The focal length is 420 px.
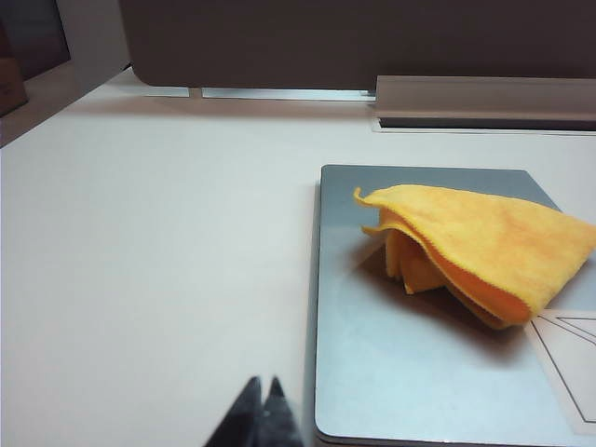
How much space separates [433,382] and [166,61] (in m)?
0.72

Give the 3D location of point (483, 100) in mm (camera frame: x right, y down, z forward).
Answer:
(309, -216, 737)

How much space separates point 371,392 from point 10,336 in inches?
9.70

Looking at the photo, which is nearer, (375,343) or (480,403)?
(480,403)

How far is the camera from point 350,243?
35.7 centimetres

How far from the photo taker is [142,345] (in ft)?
0.94

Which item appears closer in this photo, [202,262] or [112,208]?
[202,262]

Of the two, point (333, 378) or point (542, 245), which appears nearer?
point (333, 378)

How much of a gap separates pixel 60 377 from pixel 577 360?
1.037 ft

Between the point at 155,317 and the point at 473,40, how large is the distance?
66.7 centimetres

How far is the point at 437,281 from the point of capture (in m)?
0.30

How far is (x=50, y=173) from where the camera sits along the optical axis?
0.51m

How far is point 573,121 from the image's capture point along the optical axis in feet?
2.33

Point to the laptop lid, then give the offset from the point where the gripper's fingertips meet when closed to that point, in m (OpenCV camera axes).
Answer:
[400, 373], offset (0.064, 0.048, 0.150)

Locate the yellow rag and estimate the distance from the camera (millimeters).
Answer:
(484, 246), 299 millimeters

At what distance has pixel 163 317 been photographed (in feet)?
1.01

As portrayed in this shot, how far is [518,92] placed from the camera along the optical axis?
72.9 cm

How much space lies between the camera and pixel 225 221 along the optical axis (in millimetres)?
423

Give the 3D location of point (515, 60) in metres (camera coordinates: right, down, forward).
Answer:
(0.356, -0.278, 0.722)
